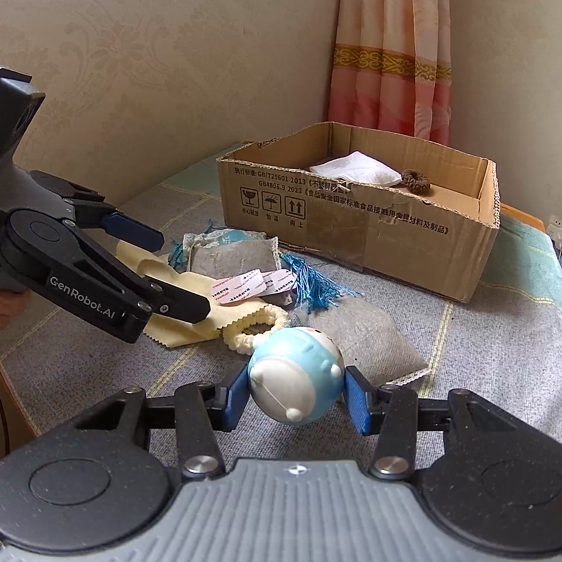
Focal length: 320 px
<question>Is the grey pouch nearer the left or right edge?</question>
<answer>right</answer>
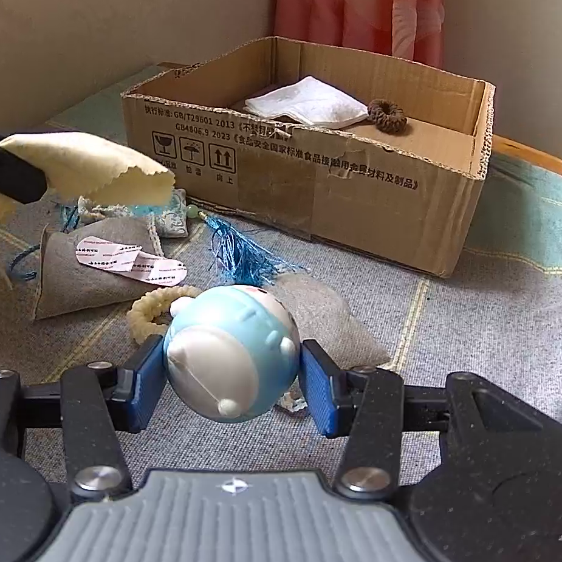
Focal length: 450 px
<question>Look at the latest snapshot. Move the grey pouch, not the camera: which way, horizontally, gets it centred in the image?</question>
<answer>right</answer>
